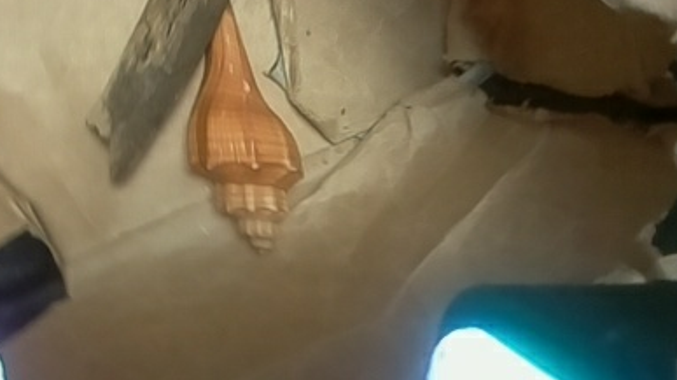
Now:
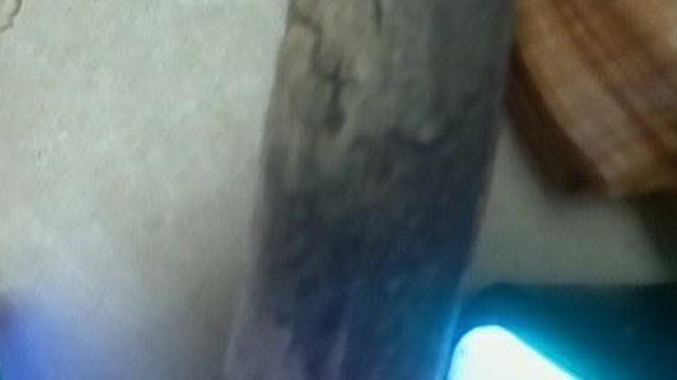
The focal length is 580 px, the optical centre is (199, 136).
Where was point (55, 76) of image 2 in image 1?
[44, 2]
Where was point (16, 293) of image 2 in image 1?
[5, 76]
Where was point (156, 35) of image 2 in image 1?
[86, 2]
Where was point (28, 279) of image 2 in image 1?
[11, 72]
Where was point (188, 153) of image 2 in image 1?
[84, 48]
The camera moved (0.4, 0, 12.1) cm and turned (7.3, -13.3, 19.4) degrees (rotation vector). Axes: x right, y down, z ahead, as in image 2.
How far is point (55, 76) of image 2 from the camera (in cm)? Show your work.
Match in image 1: (44, 2)
Lens distortion: small
With the camera's turn undone = (44, 2) rotated by (-7.3, 13.3, -19.4) degrees = (160, 114)
Parallax in x = 160 − 55 = 105 px
Pixels from centre = 160 − 199 = -39 px
Depth = (focal length × move right − pixels from centre × move ahead) / parallax = (580 × 0.4 − (-39) × 12.1) / 105 = (232 − (-471.9)) / 105 = 703.9 / 105 = 6.7 cm
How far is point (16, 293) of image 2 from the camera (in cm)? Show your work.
Match in image 1: (5, 76)
Lens distortion: small
With the camera's turn undone = (5, 76) rotated by (-7.3, 13.3, -19.4) degrees = (148, 193)
Parallax in x = 148 − 16 = 132 px
Pixels from centre = 148 − 199 = -51 px
Depth = (focal length × move right − pixels from centre × move ahead) / parallax = (580 × 0.4 − (-51) × 12.1) / 132 = (232 − (-617.1)) / 132 = 849.1 / 132 = 6.4 cm
